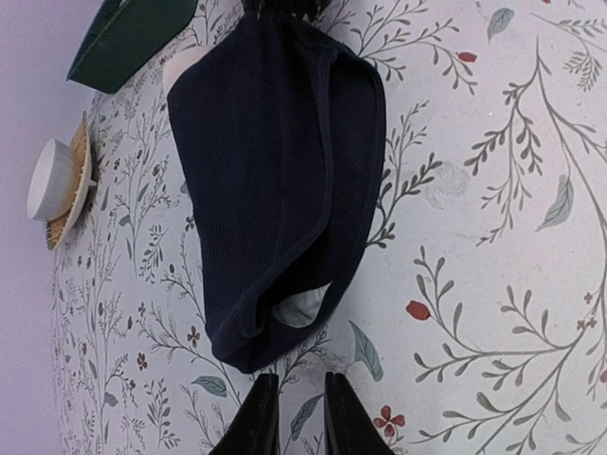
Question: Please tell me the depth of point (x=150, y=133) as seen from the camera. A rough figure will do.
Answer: Close to 31 centimeters.

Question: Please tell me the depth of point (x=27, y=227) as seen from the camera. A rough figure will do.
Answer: Close to 40 centimeters.

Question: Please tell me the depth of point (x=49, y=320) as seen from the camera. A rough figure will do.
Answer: Close to 41 centimeters.

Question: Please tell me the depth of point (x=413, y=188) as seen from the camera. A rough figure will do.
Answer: Close to 15 centimeters.

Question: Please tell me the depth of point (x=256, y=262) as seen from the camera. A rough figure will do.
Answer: Close to 18 centimeters.

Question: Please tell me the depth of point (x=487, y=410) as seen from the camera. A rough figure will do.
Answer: Close to 10 centimeters.

